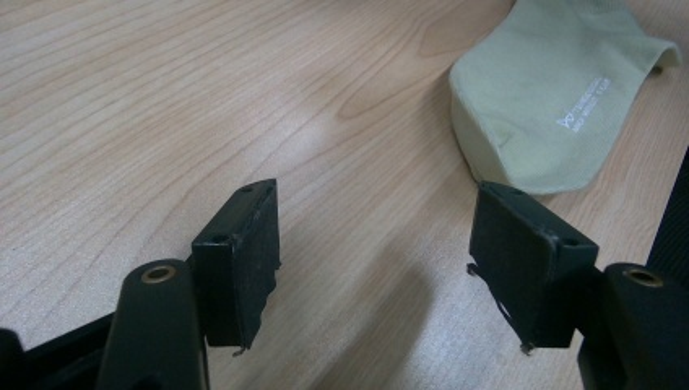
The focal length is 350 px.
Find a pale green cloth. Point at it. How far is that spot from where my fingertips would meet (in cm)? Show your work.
Where the fingertips would meet: pixel (374, 218), depth: about 11.4 cm
Pale green cloth: pixel (546, 82), depth: about 17.2 cm
Ahead = object depth - fingertip depth = 17.2 - 11.4 = 5.8 cm
Right of the fingertips: about 9.0 cm
Down from the fingertips: about -6.3 cm
Straight-line distance = sqrt(ahead^2 + right^2 + down^2) = sqrt(5.8^2 + 9.0^2 + (-6.3)^2) = 12.4 cm
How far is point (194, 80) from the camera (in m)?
0.136
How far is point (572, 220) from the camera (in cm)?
13.9
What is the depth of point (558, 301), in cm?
6.9
